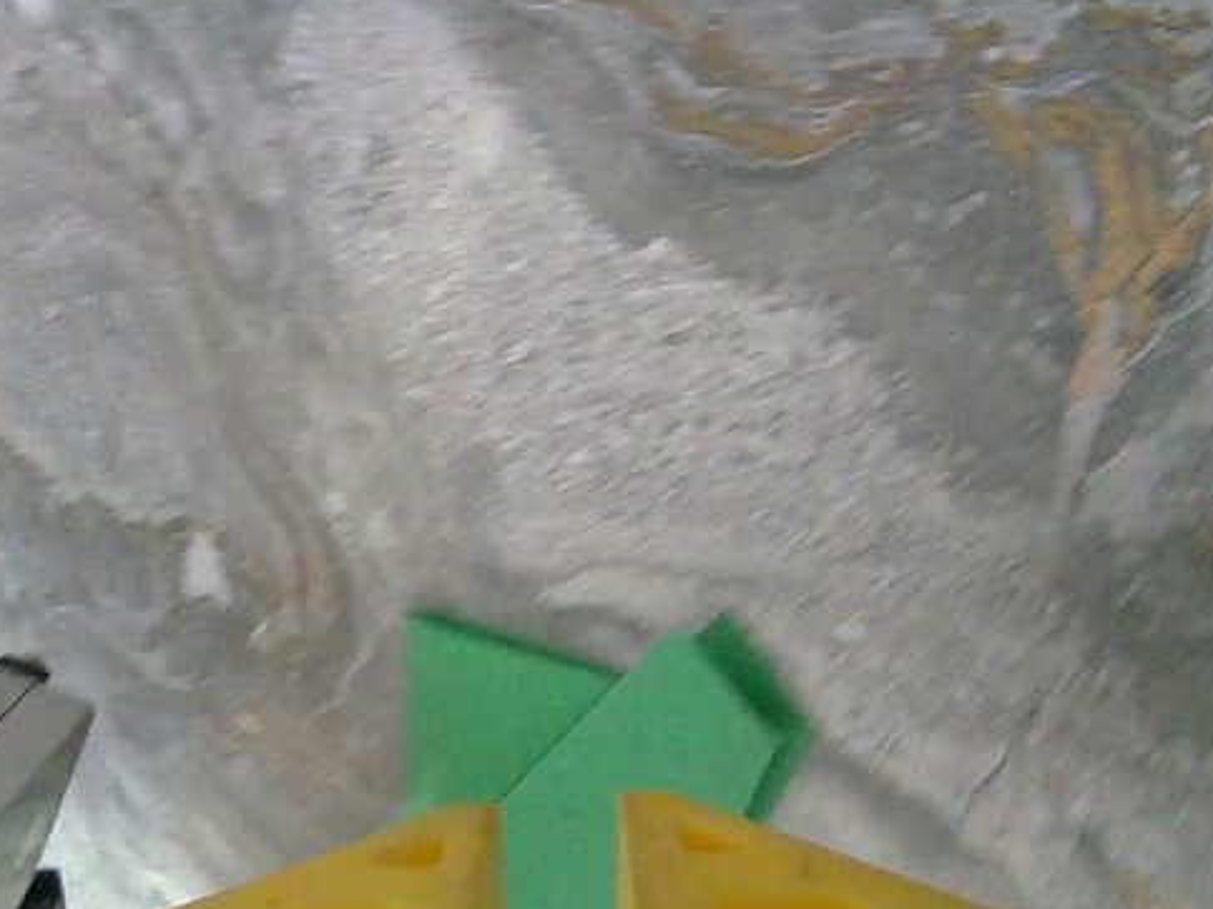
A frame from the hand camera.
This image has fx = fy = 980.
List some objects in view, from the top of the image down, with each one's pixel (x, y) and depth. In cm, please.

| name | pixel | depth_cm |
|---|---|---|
| green block | [729, 646] | 13.5 |
| green block | [485, 706] | 16.7 |

